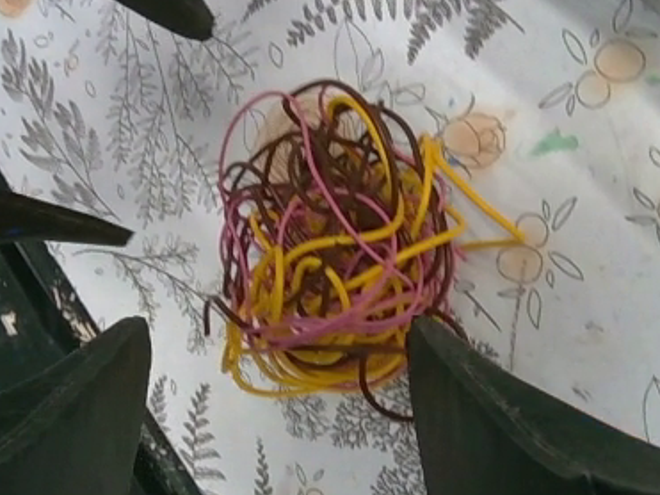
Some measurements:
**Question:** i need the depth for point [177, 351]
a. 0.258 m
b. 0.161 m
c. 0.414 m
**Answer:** a

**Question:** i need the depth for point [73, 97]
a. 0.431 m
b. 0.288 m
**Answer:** b

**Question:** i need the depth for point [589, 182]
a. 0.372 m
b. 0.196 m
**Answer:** b

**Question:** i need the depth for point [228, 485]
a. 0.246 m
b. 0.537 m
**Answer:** a

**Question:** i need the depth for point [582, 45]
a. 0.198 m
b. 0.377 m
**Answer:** a

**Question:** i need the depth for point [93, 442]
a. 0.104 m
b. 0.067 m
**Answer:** a

